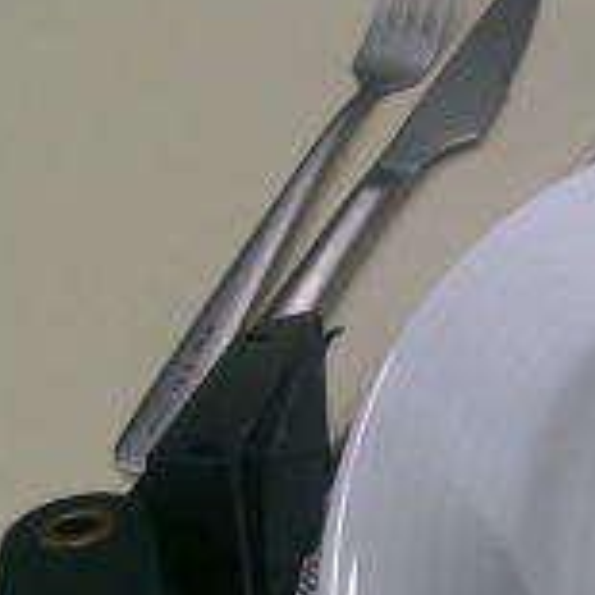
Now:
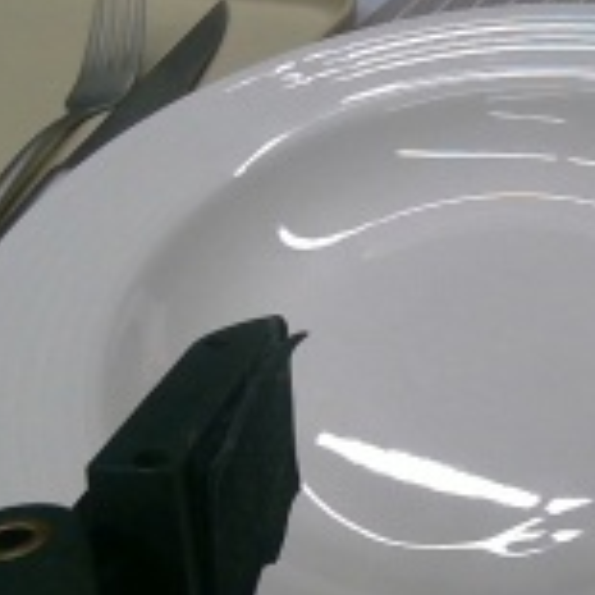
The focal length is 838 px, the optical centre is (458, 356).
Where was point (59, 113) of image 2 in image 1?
[351, 82]
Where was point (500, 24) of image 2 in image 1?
out of view
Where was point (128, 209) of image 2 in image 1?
[521, 340]
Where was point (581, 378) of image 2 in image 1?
out of view
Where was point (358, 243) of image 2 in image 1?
out of view
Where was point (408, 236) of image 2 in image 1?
out of view
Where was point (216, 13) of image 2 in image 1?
out of view
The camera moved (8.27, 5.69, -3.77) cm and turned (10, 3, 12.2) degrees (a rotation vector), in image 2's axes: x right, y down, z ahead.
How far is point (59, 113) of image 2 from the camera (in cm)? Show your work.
Same point in image 1: (351, 82)
Lens distortion: small
With the camera's turn undone = (351, 82) rotated by (-10, -3, -12.2) degrees = (272, 266)
Shift in x = 272 - 59 = 213 px
Pixels from centre = 272 - 458 = -186 px
Depth = (focal length · move right - pixels from centre · move ahead) / shift = (838 · 8.27 - (-186) · (-3.77)) / 213 = (6930.26 - 701.22) / 213 = 6229.04 / 213 = 29.2 cm
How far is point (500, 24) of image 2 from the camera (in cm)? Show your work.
Same point in image 1: out of view, so can't triangulate
Depth ≈ 22.6 cm
